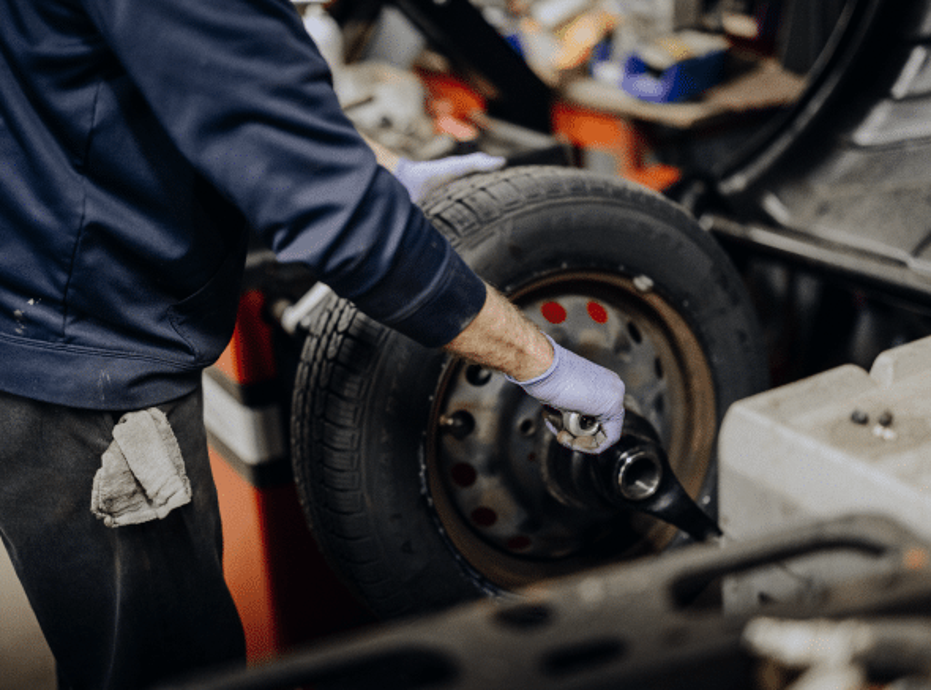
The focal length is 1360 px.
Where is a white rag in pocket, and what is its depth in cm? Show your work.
Position in the image: (141, 472)
Edge pixels: (123, 525), (160, 411)
Apparent span = √((160 − 123)² + (525 − 411)²) = 120 px
Actual span ≈ 13.4 cm
Depth = focal length × actual span / apparent span = 1360 × 13.4 / 120 = 151.9 cm
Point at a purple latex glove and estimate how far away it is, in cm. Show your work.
Position in the image: (579, 398)
Edge pixels: (546, 337), (616, 441)
Apparent span = √((616 − 546)² + (441 − 337)²) = 125 px
Actual span ≈ 13.9 cm
Depth = focal length × actual span / apparent span = 1360 × 13.9 / 125 = 151.2 cm
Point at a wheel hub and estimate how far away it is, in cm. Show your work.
Position in the image: (518, 436)
Edge pixels: (467, 559), (666, 303)
Apparent span = √((666 − 467)² + (559 − 303)²) = 324 px
Actual span ≈ 41.8 cm
Depth = focal length × actual span / apparent span = 1360 × 41.8 / 324 = 175.5 cm
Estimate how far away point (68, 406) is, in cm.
150.1
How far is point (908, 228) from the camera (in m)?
1.957
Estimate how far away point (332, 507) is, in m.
1.628
